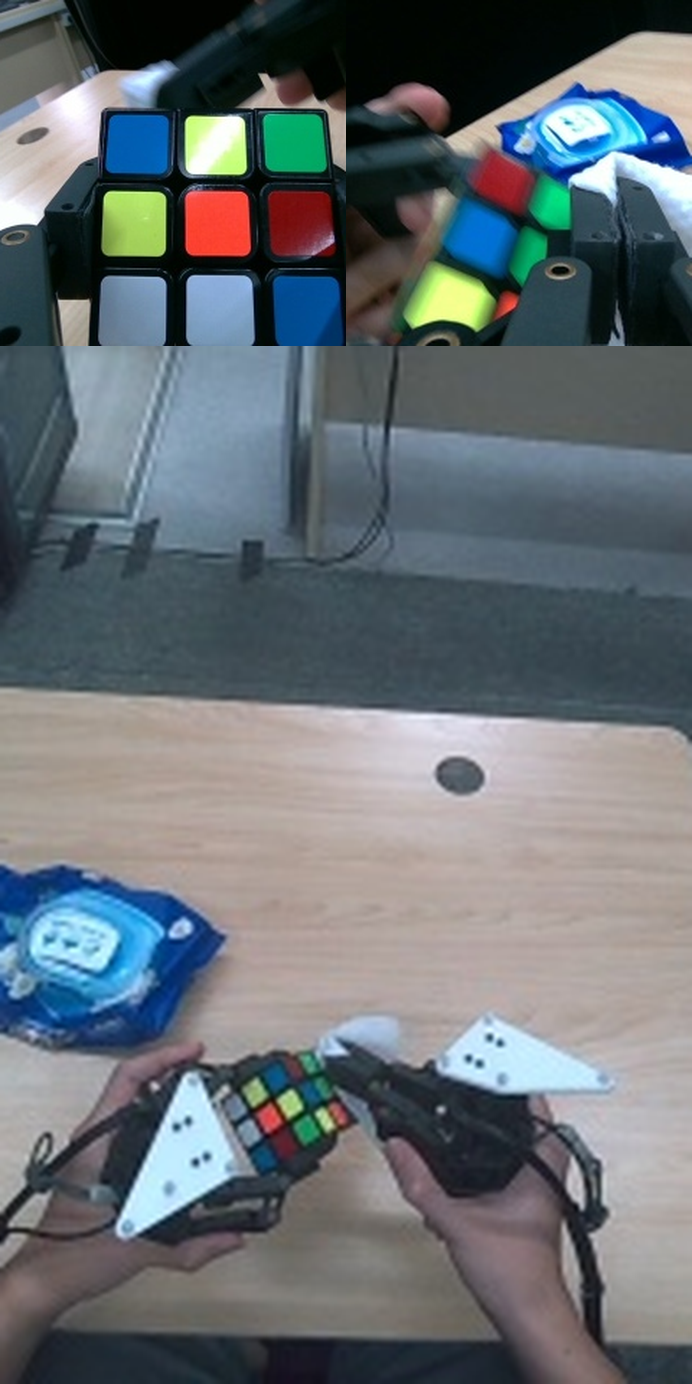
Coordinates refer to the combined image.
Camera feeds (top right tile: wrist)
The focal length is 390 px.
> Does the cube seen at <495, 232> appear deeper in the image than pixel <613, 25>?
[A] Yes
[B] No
[B]
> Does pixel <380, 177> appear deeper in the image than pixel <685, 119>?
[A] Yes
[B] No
[B]
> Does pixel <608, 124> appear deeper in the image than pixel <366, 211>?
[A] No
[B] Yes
[B]
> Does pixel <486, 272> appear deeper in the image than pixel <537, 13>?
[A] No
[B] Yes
[A]
